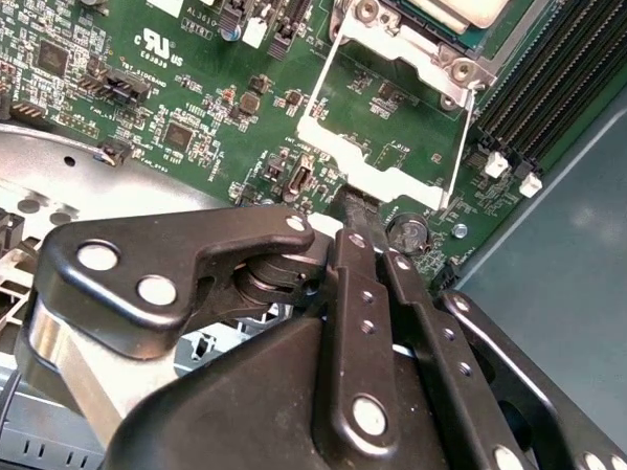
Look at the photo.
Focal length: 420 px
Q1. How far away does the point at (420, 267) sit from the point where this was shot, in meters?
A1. The depth is 0.231m.

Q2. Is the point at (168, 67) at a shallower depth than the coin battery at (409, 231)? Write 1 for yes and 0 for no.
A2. 1

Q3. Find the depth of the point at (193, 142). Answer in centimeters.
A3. Around 19.5cm.

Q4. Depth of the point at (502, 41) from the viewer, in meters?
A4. The point at (502, 41) sits about 0.167m away.

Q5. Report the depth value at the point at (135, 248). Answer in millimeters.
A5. I'd estimate 77mm.

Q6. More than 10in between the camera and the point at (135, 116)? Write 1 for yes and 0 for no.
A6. 0

